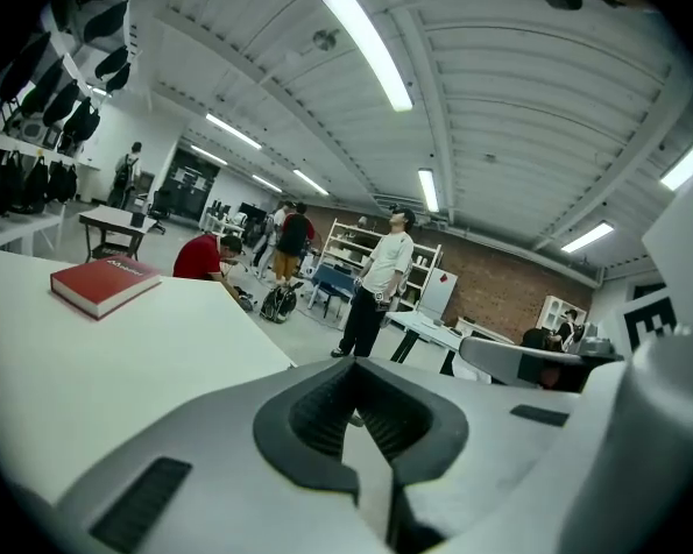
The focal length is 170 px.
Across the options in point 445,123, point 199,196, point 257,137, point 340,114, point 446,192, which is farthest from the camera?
point 199,196

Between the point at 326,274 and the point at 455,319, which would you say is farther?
the point at 455,319

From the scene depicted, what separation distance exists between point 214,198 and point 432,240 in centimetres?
620.6

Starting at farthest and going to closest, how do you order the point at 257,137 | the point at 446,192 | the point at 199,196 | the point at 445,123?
the point at 199,196
the point at 257,137
the point at 446,192
the point at 445,123

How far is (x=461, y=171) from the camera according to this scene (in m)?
2.14

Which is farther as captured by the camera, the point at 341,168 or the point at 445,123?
the point at 341,168

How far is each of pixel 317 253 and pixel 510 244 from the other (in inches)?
197.30

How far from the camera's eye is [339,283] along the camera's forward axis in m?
2.63

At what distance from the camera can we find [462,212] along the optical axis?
3262 millimetres

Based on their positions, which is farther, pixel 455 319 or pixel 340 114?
pixel 455 319

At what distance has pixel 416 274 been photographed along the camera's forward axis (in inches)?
148.21

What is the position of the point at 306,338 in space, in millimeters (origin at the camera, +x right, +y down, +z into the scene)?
(-460, 710, 1957)

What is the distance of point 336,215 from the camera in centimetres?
528.8

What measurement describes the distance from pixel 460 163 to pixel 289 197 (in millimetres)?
4774

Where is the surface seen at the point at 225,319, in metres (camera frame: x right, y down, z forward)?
(-0.309, 0.109, 0.395)

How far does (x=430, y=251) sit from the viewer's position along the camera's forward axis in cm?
359.5

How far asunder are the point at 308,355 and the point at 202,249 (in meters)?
1.37

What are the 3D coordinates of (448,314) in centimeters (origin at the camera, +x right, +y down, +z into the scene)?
(235.9, 88.7, 365.2)

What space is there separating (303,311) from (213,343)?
2450 millimetres

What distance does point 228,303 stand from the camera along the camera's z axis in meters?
0.48

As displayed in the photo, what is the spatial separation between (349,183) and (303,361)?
4298 mm

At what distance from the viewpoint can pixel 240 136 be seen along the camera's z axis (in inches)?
98.14

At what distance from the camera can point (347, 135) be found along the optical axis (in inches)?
95.69
